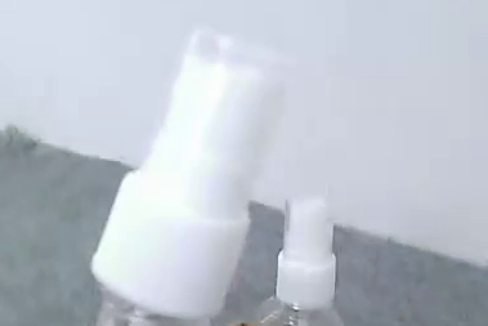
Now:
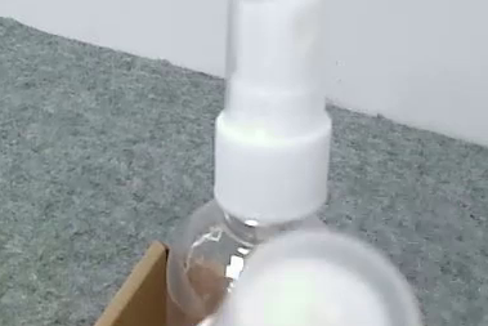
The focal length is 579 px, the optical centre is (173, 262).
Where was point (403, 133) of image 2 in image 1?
[408, 251]
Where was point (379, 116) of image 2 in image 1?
[389, 238]
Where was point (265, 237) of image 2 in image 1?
[302, 316]
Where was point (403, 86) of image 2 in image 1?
[405, 219]
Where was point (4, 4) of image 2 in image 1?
[116, 153]
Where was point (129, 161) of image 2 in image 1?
hidden
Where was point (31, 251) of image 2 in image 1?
out of view
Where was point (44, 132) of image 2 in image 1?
hidden
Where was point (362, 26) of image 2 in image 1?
[373, 178]
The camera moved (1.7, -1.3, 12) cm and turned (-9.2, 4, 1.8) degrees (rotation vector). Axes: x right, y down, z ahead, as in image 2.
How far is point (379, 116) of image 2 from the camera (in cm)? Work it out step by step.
Same point in image 1: (389, 238)
Lens distortion: small
Corrected for the turn = (389, 238) rotated by (9.2, -4, -1.8) degrees = (346, 139)
Parallax in x = 346 - 379 = -33 px
Pixels from centre = 346 - 173 = 173 px
Depth = (focal length * move right - pixels from centre * move ahead) / parallax = (579 * 1.7 - 173 * 12) / (-33) = (984.3 - 2076) / (-33) = -1091.7 / (-33) = 33.1 cm
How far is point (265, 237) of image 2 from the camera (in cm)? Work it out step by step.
Same point in image 1: (302, 316)
Lens distortion: small
Corrected for the turn = (302, 316) rotated by (9.2, -4, -1.8) degrees = (260, 219)
Parallax in y = 219 - 237 = -18 px
Pixels from centre = 219 - 262 = -43 px
Depth = (focal length * move down - pixels from centre * move ahead) / parallax = (579 * (-1.3) - (-43) * 12) / (-18) = (-752.7 - (-516)) / (-18) = -236.7 / (-18) = 13.1 cm
